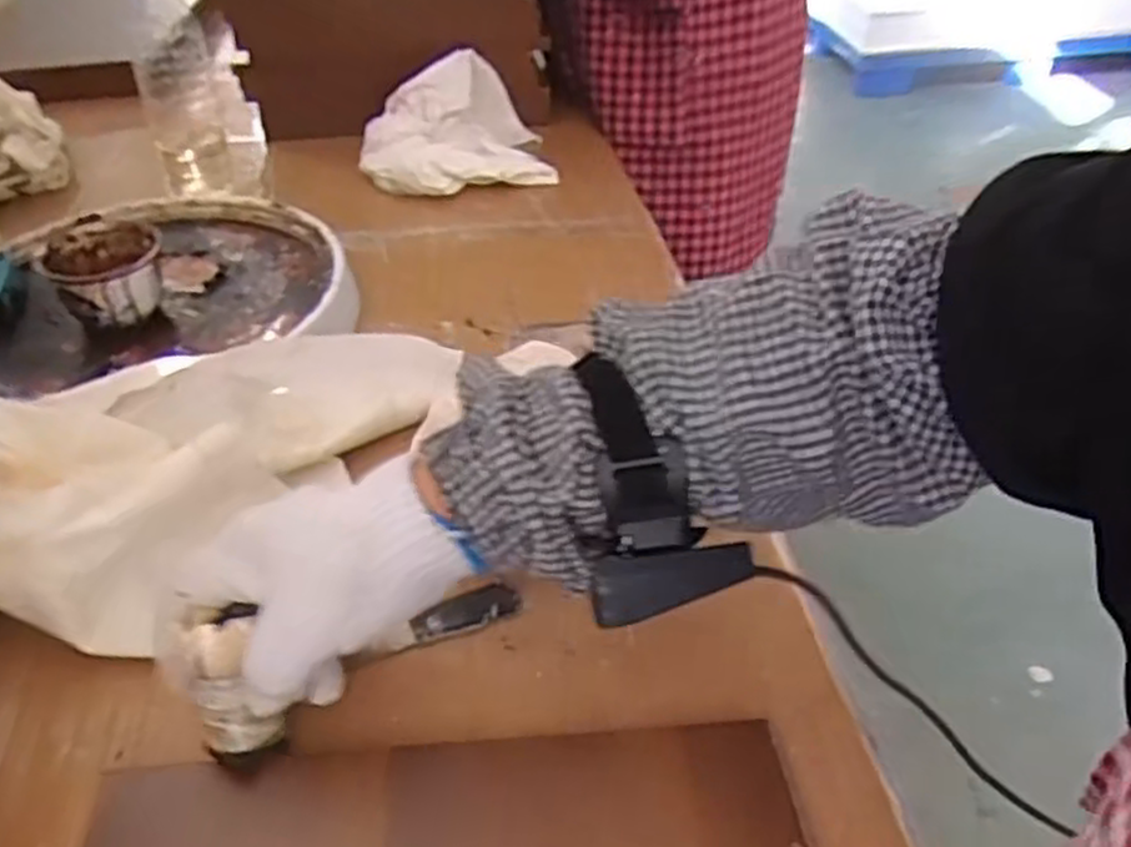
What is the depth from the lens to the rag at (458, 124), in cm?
88.0
